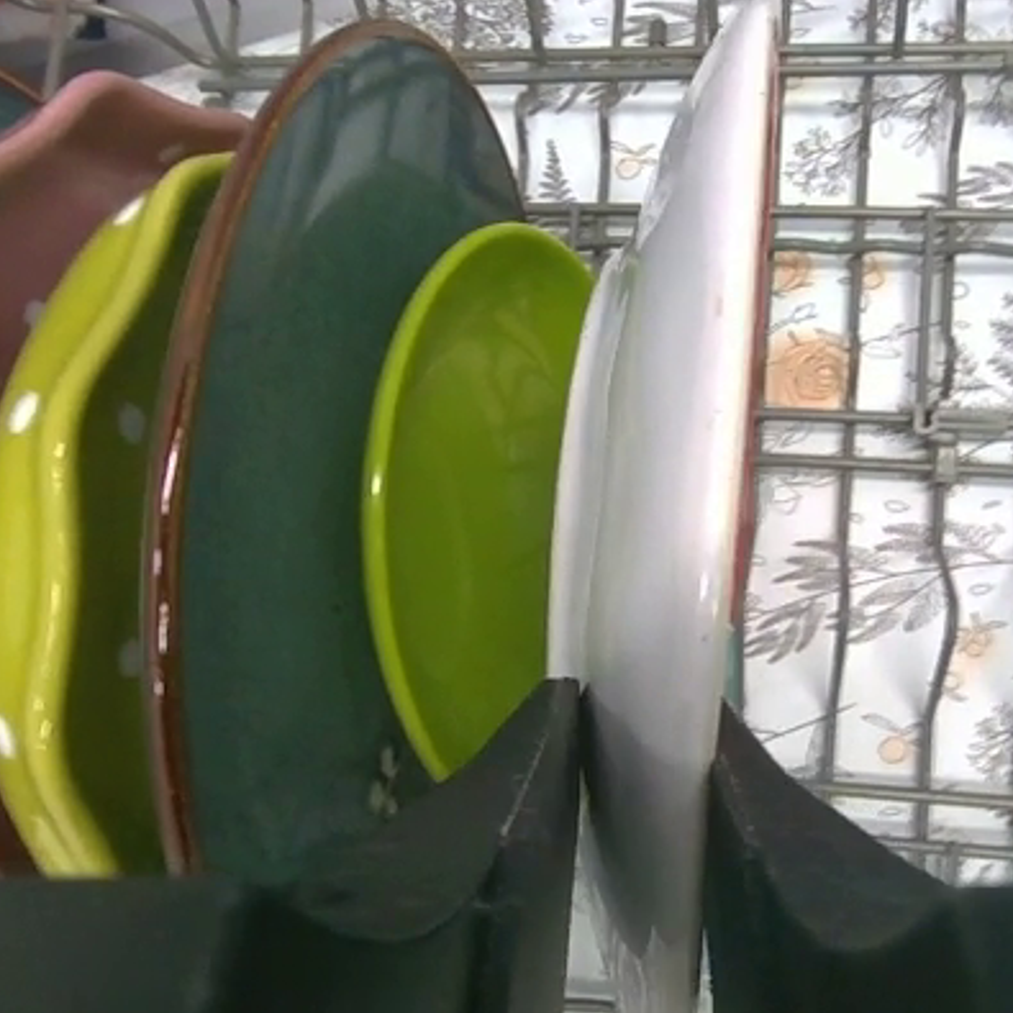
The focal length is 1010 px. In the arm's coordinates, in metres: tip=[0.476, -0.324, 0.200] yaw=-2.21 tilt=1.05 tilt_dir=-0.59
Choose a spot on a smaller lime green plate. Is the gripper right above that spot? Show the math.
Smaller lime green plate: pixel (483, 355)
Where the gripper would land: (632, 710)
Gap right in the picture: about -0.042 m
Gap up in the picture: about 0.086 m
Picture right, in the arm's axes = (cos(yaw), sin(yaw)) = (cos(-2.21), sin(-2.21)) = (-0.597, -0.803)
Picture up, in the arm's axes = (-sin(yaw), cos(yaw)) = (0.803, -0.597)
Move = gap right * picture right + gap up * picture up = -0.042 * (-0.597, -0.803) + 0.086 * (0.803, -0.597) = (0.094, -0.018) m
New position = tip + move = (0.476, -0.324) + (0.094, -0.018) = (0.570, -0.342) m
Length of the move = sqrt(0.094^2 + (-0.018)^2) = 0.096 m
Lined up (within 0.02 m)? 0.096 >= 0.02, so no
